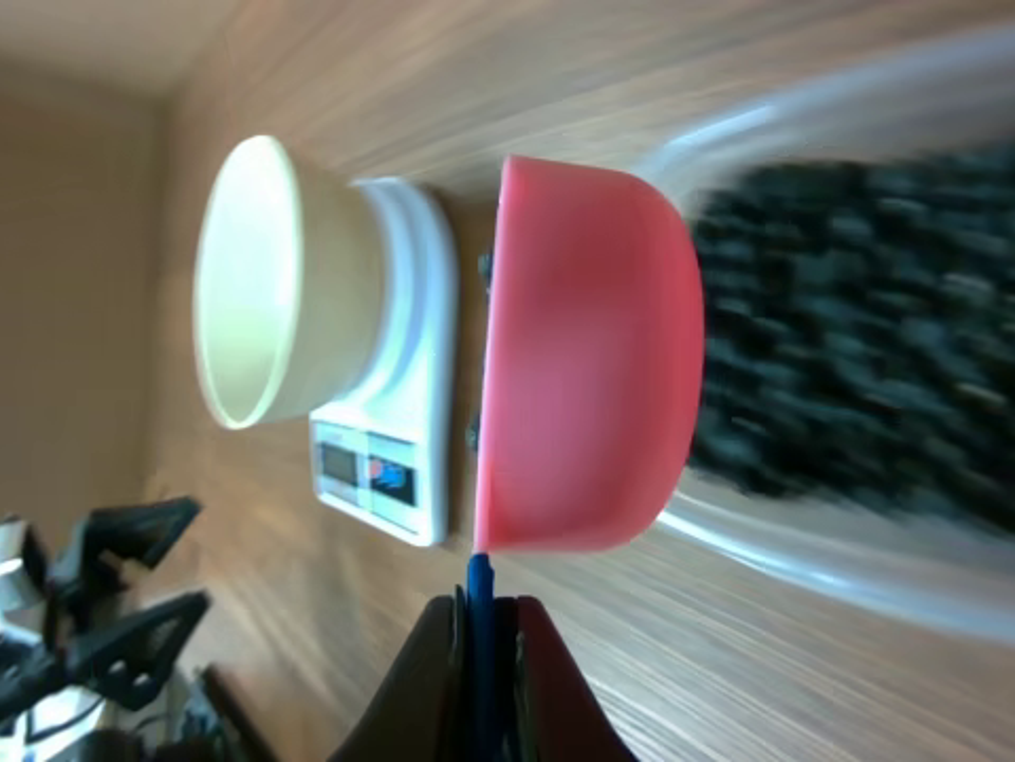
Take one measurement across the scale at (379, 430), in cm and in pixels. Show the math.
Actual size ≈ 21.7 cm
Edge pixels: (375, 526), (391, 179)
Size in the image = sqrt((391 - 375)^2 + (526 - 179)^2) = 347 px
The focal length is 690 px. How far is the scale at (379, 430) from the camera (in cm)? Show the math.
Depth = focal length * actual size / size in the image = 690 * 21.7 / 347 = 43.1 cm
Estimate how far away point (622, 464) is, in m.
0.09
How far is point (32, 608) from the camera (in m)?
0.43
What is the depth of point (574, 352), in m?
0.09
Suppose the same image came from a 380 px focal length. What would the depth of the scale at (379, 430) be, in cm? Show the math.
Depth = focal length * actual size / size in the image = 380 * 21.7 / 347 = 23.8 cm
